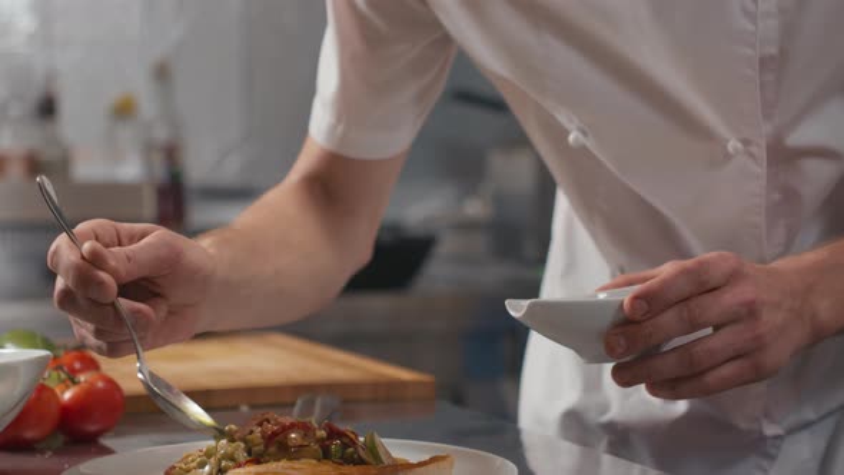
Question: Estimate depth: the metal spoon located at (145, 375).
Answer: 3.9 ft.

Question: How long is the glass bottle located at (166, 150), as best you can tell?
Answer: 0.9 ft.

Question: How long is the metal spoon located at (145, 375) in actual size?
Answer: 0.7 ft.

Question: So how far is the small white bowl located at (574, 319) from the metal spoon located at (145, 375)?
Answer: 1.0 ft.

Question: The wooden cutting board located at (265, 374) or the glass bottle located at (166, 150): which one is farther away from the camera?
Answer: The glass bottle.

